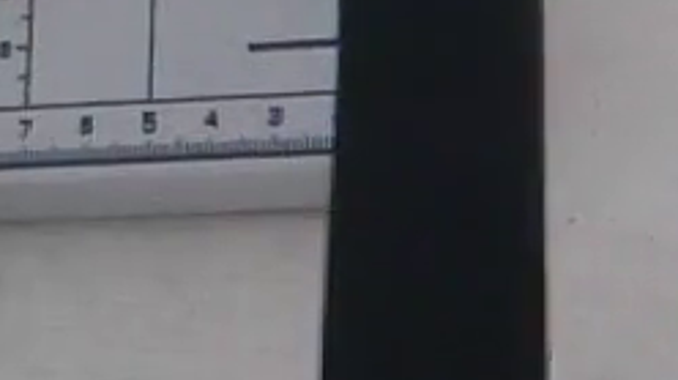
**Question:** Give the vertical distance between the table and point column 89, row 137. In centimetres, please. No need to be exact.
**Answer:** 4 cm

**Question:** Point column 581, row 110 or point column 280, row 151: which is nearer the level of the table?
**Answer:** Point column 581, row 110

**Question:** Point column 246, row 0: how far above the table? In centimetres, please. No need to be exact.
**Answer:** 4 cm

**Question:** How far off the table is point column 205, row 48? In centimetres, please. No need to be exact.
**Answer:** 4 cm

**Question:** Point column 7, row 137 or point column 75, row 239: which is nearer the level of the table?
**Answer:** Point column 75, row 239

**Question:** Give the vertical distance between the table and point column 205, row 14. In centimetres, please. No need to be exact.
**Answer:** 4 cm

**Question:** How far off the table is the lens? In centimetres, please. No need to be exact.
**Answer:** 23 cm

